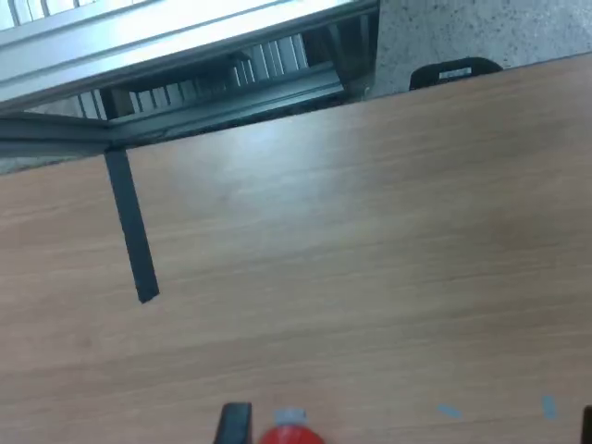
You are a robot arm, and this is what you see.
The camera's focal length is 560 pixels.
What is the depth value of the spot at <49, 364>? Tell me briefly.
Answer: That's 24.2 inches.
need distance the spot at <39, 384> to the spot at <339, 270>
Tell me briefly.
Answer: Somewhere around 13.8 inches.
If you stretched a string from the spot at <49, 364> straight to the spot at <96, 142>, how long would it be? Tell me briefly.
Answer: Roughly 22.1 inches.
